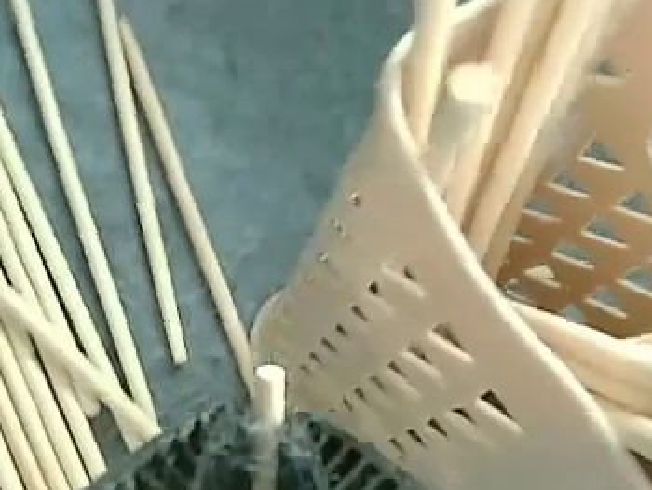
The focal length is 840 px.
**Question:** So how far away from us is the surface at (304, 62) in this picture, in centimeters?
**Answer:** About 32.4 centimeters.

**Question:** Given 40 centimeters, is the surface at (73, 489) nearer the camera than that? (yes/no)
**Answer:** Yes.

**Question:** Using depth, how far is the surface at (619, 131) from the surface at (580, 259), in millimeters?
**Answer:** About 44 millimeters.

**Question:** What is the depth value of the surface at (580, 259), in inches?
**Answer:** About 9.1 inches.

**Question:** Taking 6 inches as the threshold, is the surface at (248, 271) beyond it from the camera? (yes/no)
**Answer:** Yes.

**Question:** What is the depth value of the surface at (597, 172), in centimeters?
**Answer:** About 21.1 centimeters.

